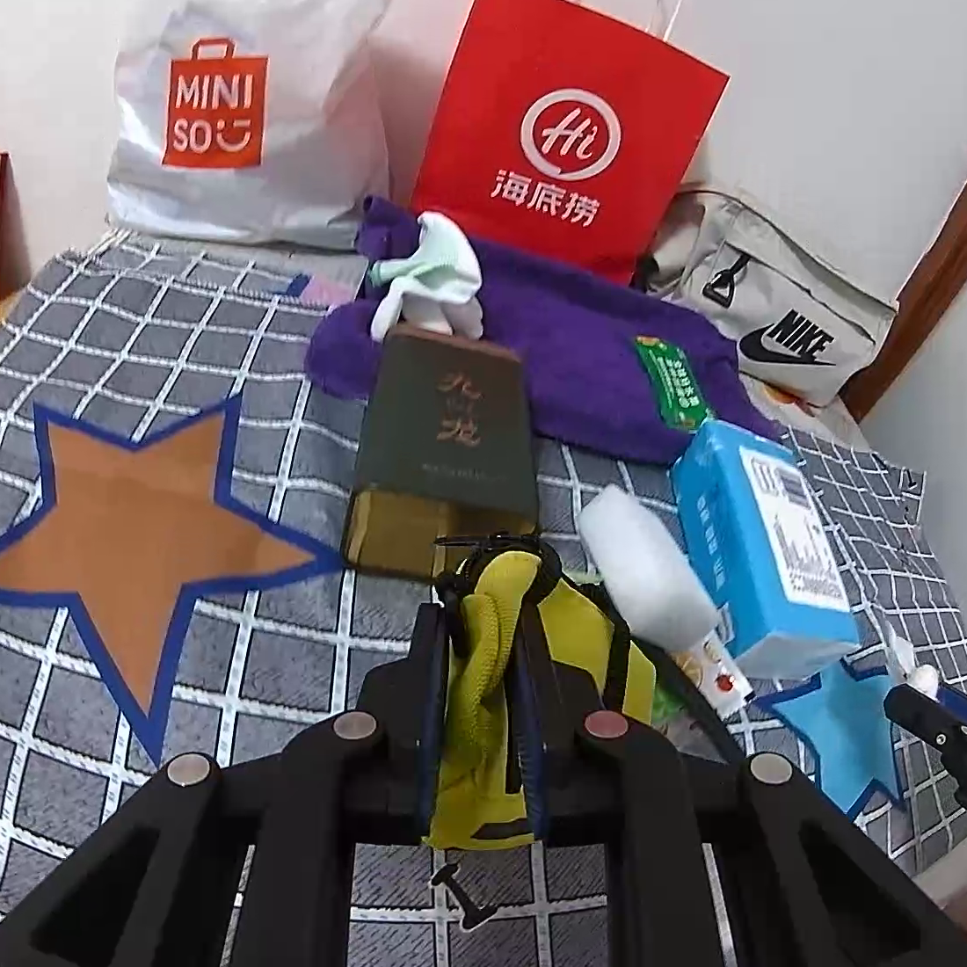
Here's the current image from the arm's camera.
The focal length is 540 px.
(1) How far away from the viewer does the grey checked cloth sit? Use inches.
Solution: 5.8 inches
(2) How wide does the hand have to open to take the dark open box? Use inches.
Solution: 3.0 inches
